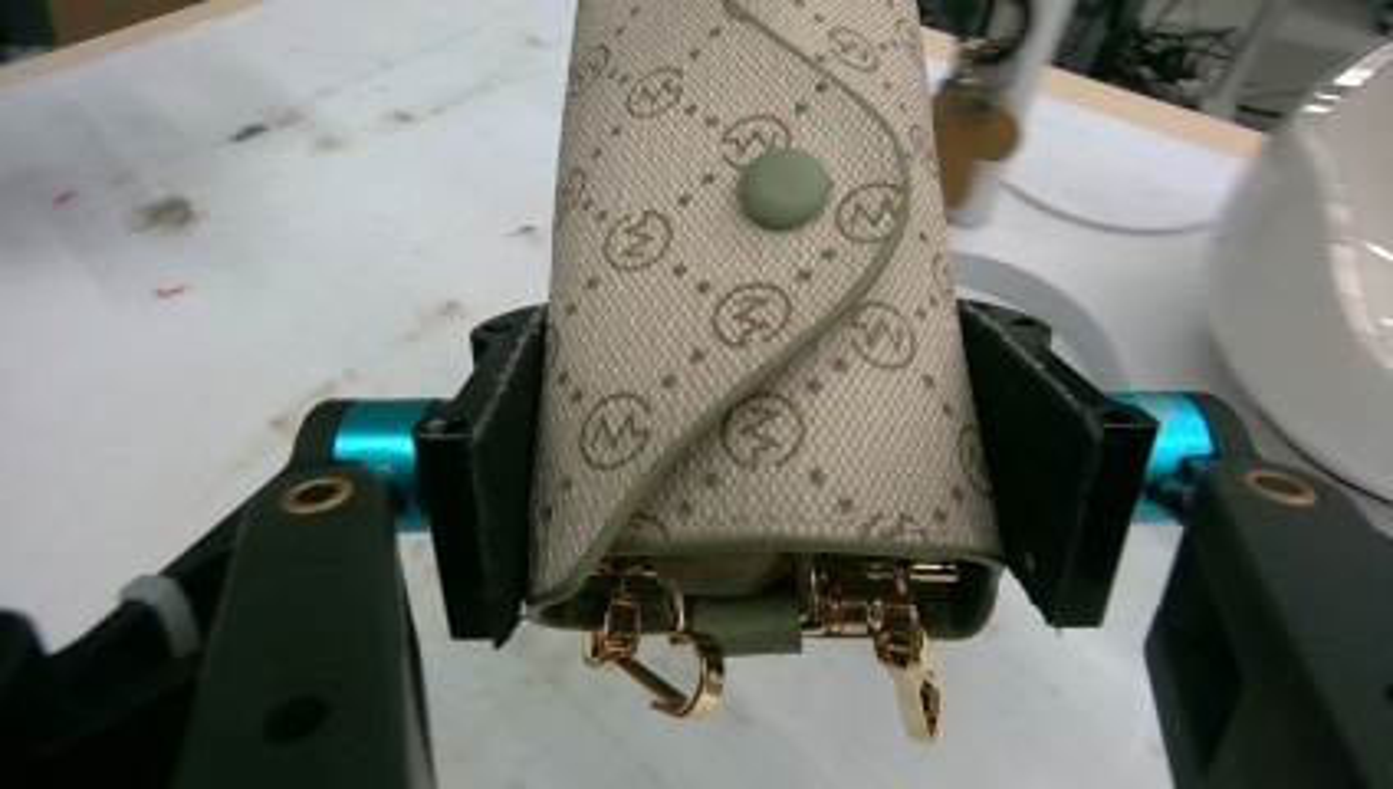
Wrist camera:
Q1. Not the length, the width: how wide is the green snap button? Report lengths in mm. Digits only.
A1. 12

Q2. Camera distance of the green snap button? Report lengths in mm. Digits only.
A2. 90

